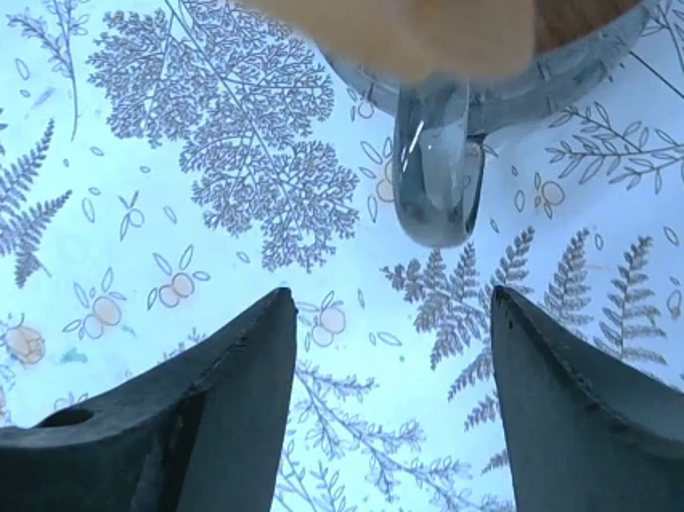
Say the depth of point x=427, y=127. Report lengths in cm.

12.9

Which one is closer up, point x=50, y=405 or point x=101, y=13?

point x=101, y=13

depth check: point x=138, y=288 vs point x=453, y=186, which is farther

point x=138, y=288

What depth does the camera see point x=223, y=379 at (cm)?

9.5

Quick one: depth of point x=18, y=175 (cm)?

26.0

